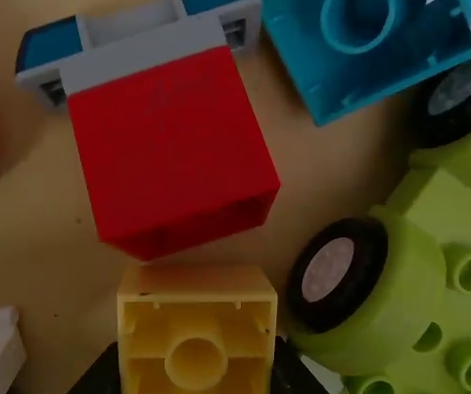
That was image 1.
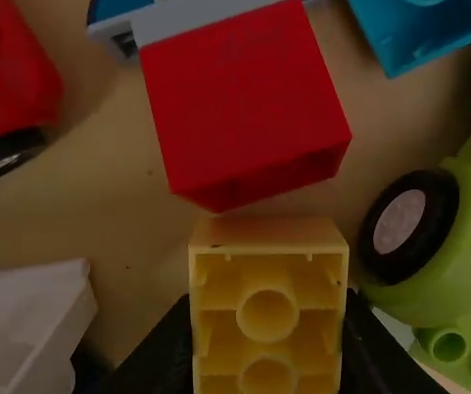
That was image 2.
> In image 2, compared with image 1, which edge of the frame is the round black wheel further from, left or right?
Left.
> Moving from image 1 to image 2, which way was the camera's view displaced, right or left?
Left.
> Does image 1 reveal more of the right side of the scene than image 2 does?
Yes.
